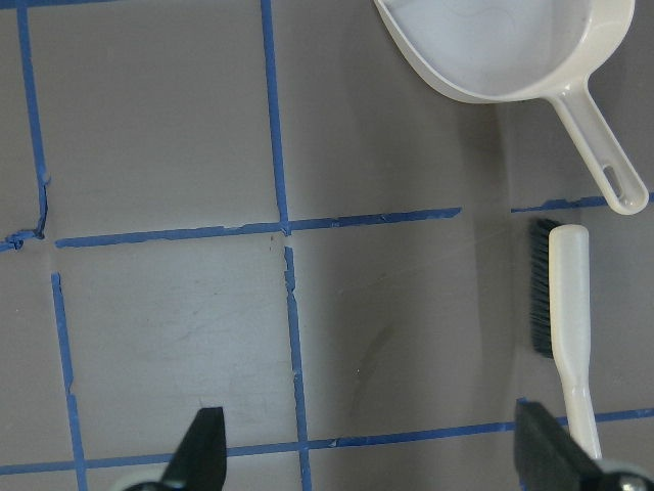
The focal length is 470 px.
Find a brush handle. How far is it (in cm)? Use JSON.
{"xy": [568, 239], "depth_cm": 45.4}
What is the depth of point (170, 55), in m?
0.471
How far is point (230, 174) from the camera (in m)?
0.485
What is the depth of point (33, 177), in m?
0.478
